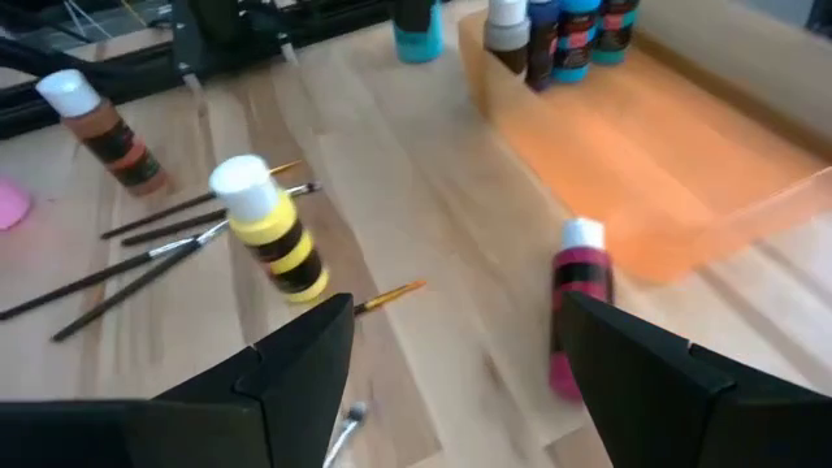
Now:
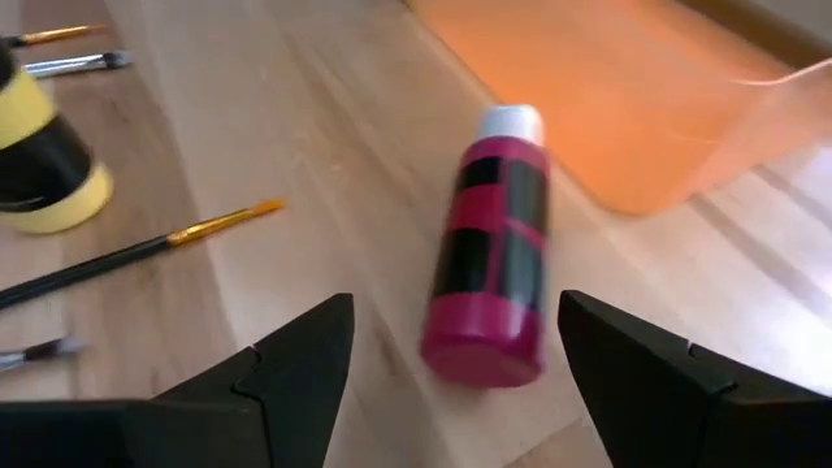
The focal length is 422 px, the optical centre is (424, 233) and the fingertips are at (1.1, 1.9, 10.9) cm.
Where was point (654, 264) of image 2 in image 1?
[666, 318]
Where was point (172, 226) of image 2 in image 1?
[364, 298]
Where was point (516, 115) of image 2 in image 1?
[588, 229]
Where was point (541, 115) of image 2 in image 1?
[603, 227]
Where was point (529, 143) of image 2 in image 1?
[598, 249]
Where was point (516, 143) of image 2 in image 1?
[592, 251]
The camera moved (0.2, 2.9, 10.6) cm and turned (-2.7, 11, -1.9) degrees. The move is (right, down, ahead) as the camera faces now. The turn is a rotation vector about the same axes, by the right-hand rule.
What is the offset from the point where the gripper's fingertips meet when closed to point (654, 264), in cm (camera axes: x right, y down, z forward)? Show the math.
In image 1: (666, 318)
Lens distortion: small
With the camera's turn undone = (666, 318) rotated by (2.7, -11, 1.9) degrees = (564, 297)
Parallax in x = 564 - 654 = -90 px
Pixels from centre = 564 - 424 = 140 px
Depth = (focal length * move right - pixels from centre * move ahead) / parallax = (422 * 0.2 - 140 * 10.6) / (-90) = (84.4 - 1484) / (-90) = -1399.6 / (-90) = 15.6 cm
Right of the camera = (x - centre x) * depth / focal length = (654 - 424) * 15.6 / 422 = 8.5 cm
Down from the camera = (y - centre y) * depth / focal length = (264 - 233) * 15.6 / 422 = 1.1 cm
From the fingertips = (right, down, depth) - fingertips = (8.5, 1.1, 15.6) - (1.1, 1.9, 10.9) = (7.4, -0.8, 4.7) cm
Is that point where the fingertips would close? no
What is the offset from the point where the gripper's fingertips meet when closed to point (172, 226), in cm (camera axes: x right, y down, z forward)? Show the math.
In image 1: (364, 298)
Lens distortion: small
With the camera's turn undone = (364, 298) rotated by (2.7, -11, 1.9) degrees = (277, 277)
Parallax in x = 277 - 172 = 105 px
Pixels from centre = 277 - 424 = -147 px
Depth = (focal length * move right - pixels from centre * move ahead) / parallax = (422 * 0.2 - (-147) * 10.6) / 105 = (84.4 - (-1558.2)) / 105 = 1642.6 / 105 = 15.6 cm
Right of the camera = (x - centre x) * depth / focal length = (172 - 424) * 15.6 / 422 = -9.3 cm
Down from the camera = (y - centre y) * depth / focal length = (226 - 233) * 15.6 / 422 = -0.3 cm
From the fingertips = (right, down, depth) - fingertips = (-9.3, -0.3, 15.6) - (1.1, 1.9, 10.9) = (-10.4, -2.2, 4.7) cm
Is that point where the fingertips would close? no
